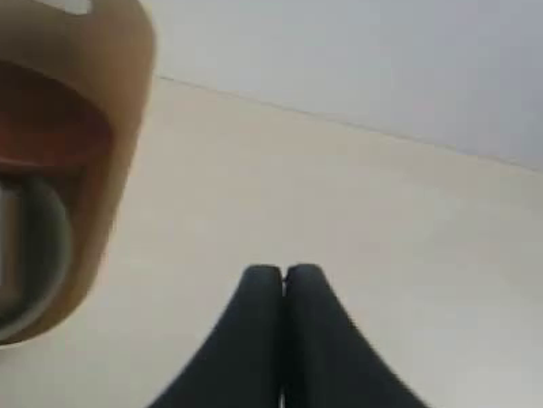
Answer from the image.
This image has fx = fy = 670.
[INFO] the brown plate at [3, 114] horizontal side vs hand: left
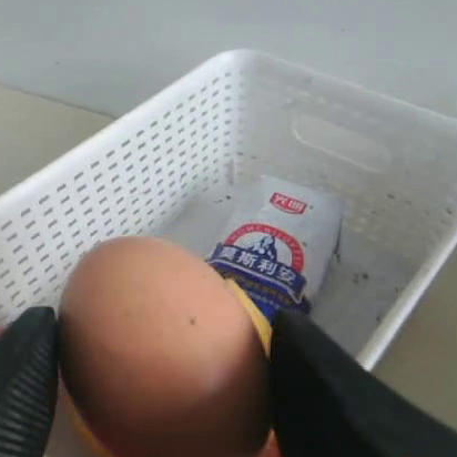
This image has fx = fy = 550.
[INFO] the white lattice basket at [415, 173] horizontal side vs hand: right
